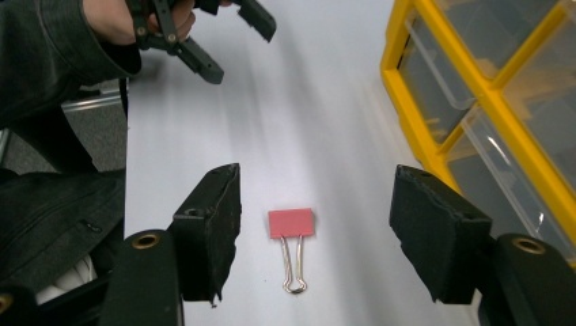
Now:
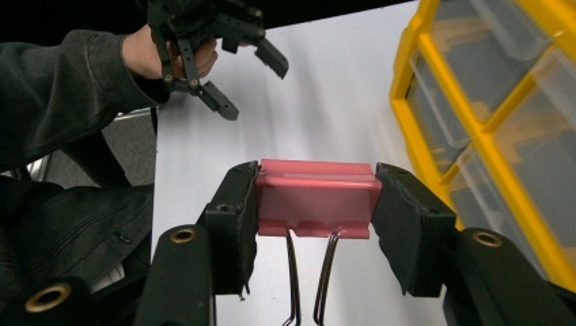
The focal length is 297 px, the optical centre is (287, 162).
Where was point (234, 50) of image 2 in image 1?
[214, 11]
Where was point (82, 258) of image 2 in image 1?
[41, 249]
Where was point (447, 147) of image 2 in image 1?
[446, 113]
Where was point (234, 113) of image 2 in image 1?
[218, 74]
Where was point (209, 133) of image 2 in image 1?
[187, 108]
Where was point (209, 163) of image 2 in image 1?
[188, 140]
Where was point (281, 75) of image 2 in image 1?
[268, 37]
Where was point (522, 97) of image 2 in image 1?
[541, 41]
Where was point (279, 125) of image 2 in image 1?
[264, 99]
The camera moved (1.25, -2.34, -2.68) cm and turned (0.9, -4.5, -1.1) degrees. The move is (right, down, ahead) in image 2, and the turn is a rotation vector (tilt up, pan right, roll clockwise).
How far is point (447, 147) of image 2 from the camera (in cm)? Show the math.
Match in image 1: (446, 113)
Lens distortion: small
With the camera's turn undone = (446, 113) rotated by (-0.9, 4.5, 1.1) degrees = (478, 119)
Parallax in x = 478 − 447 = 31 px
Pixels from centre = 478 − 287 = 191 px
Depth = (focal length × move right − pixels from centre × move ahead) ÷ parallax = (297 × 1.25 − 191 × (-2.68)) ÷ 31 = (371.25 − (-511.88)) ÷ 31 = 883.13 ÷ 31 = 28.5 cm
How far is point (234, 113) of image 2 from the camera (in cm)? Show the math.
Match in image 1: (218, 74)
Lens distortion: small
With the camera's turn undone = (218, 74) rotated by (-0.9, 4.5, 1.1) degrees = (244, 79)
Parallax in y = 79 − 113 = -34 px
Pixels from centre = 79 − 162 = -83 px
Depth = (focal length × move down − pixels from centre × move ahead) ÷ parallax = (297 × (-2.34) − (-83) × (-2.68)) ÷ (-34) = (-694.98 − 222.44) ÷ (-34) = -917.42 ÷ (-34) = 27.0 cm
